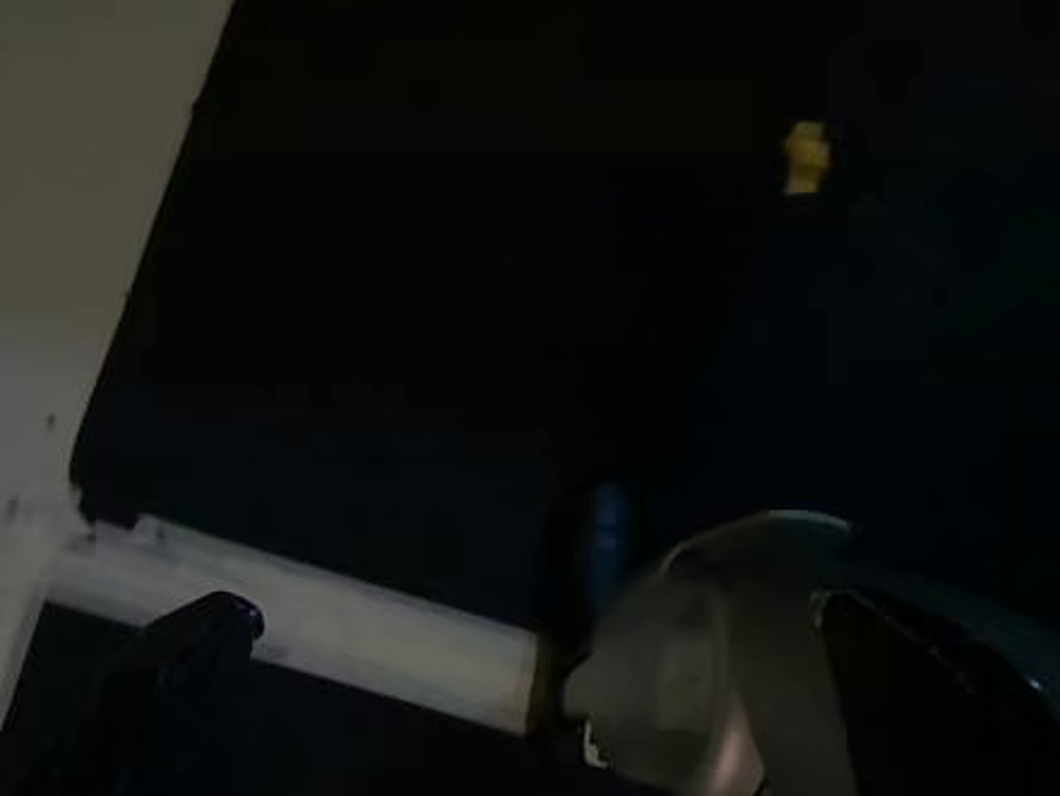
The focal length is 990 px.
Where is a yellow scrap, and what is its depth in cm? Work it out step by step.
Pixel: (801, 152)
Endpoints: (806, 121), (806, 195)
Apparent span = 195 − 121 = 74 px
Actual span ≈ 4.9 cm
Distance = focal length × actual span / apparent span = 990 × 4.9 / 74 = 65.6 cm
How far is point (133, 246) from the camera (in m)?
0.626
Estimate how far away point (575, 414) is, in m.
0.664
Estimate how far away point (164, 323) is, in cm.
63.1
